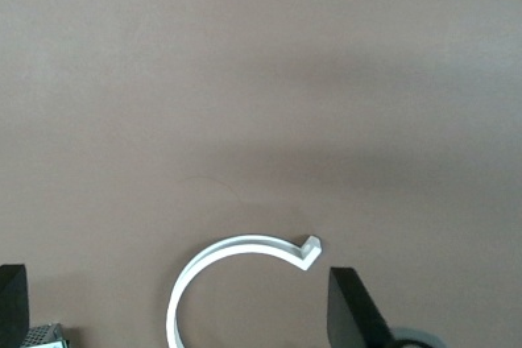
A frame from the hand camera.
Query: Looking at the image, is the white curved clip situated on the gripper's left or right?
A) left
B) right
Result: B
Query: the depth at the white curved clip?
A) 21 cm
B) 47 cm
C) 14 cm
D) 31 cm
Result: B
